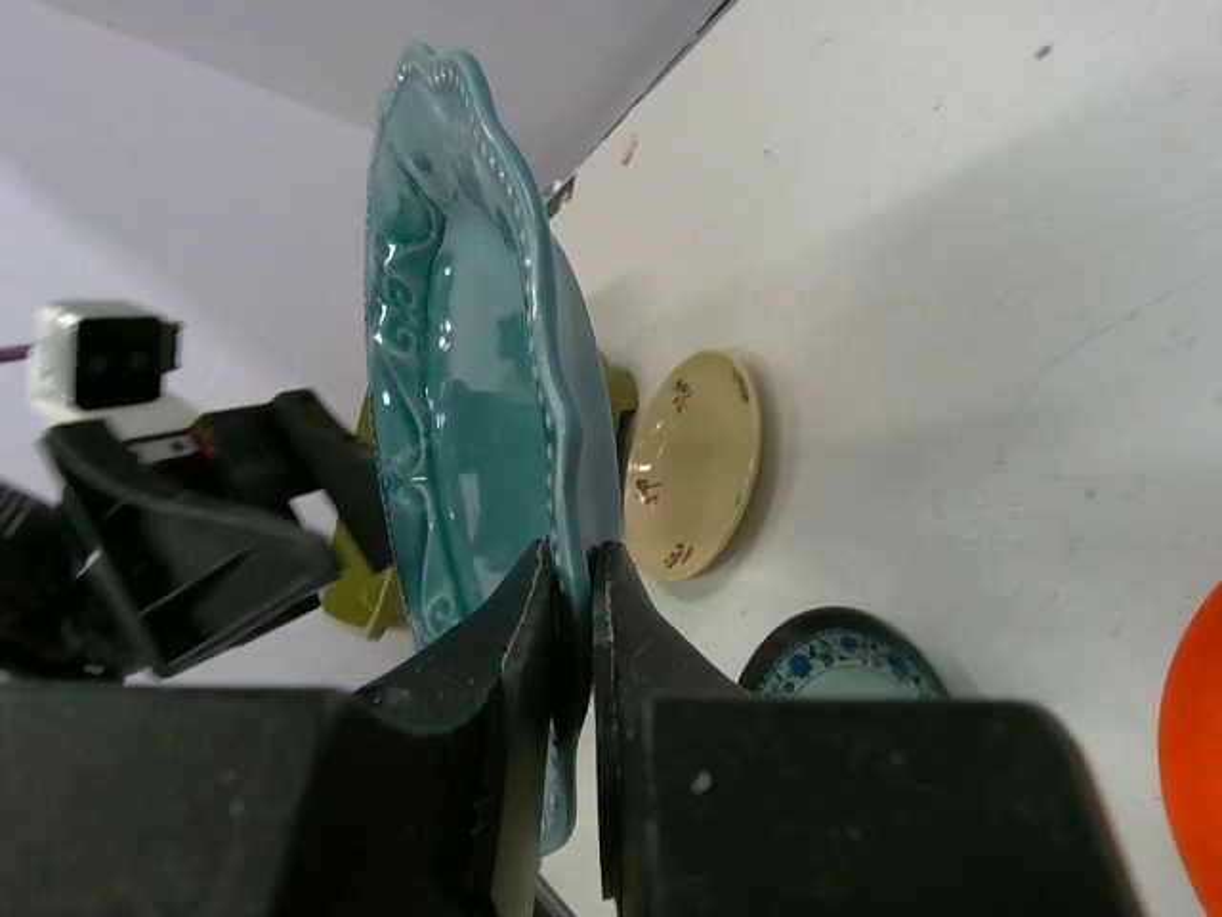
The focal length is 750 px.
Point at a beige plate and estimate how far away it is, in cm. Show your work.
Location: (694, 463)
Edge pixels: (664, 580), (721, 352)
Apparent size = √((721 − 664)² + (580 − 352)²) = 235 px
Actual size ≈ 14.9 cm
Depth = focal length × actual size ÷ apparent size = 750 × 14.9 ÷ 235 = 47.6 cm
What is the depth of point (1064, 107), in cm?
30.3
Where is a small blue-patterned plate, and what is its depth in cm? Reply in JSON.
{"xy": [829, 654], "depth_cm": 34.5}
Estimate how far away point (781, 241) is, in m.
0.466
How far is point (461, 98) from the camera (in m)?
0.151
